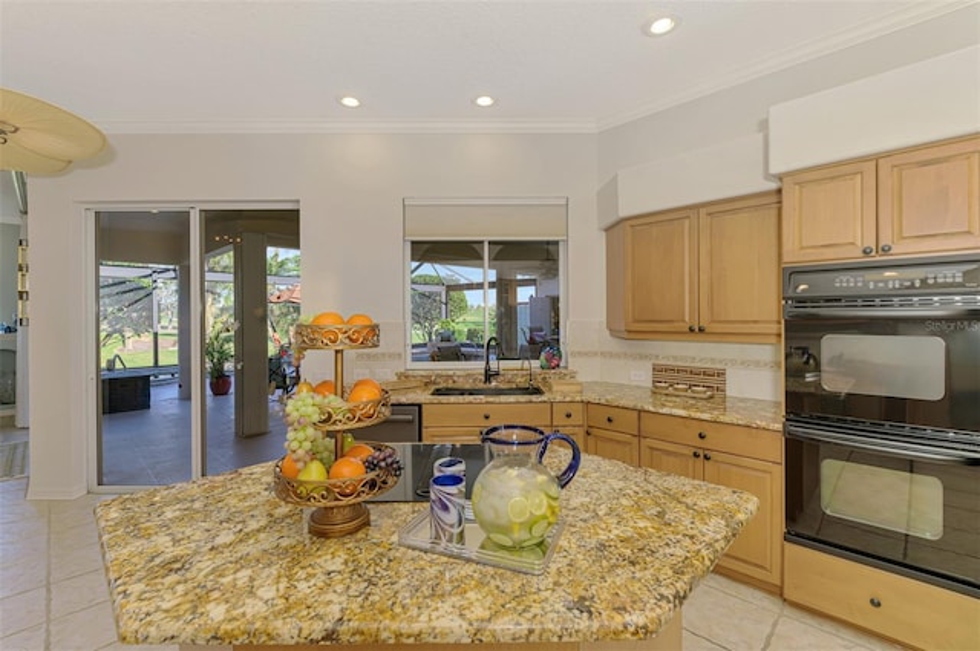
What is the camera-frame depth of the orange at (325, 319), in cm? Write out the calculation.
Edge pixels: (310, 321), (344, 320)
Actual size across the line of sight ~ 8.4 cm
Apparent size = sqrt((344 - 310)**2 + (321 - 320)**2) = 34 px
Focal length ~ 440 px
Depth = focal length * actual size / apparent size = 440 * 8.4 / 34 = 108.7 cm
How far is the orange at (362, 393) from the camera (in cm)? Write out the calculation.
Edge pixels: (347, 396), (382, 391)
Actual size across the line of sight ~ 8.4 cm
Apparent size = sqrt((382 - 347)**2 + (396 - 391)**2) = 35 px
Depth = focal length * actual size / apparent size = 440 * 8.4 / 35 = 105.6 cm
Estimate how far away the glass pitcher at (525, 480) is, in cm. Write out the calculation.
Edge pixels: (525, 425), (525, 548)
Actual size across the line of sight ~ 25.7 cm
Apparent size = 548 - 425 = 123 px
Depth = focal length * actual size / apparent size = 440 * 25.7 / 123 = 91.9 cm
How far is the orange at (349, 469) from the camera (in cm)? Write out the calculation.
Edge pixels: (328, 470), (365, 468)
Actual size across the line of sight ~ 8.3 cm
Apparent size = sqrt((365 - 328)**2 + (470 - 468)**2) = 37 px
Depth = focal length * actual size / apparent size = 440 * 8.3 / 37 = 98.7 cm
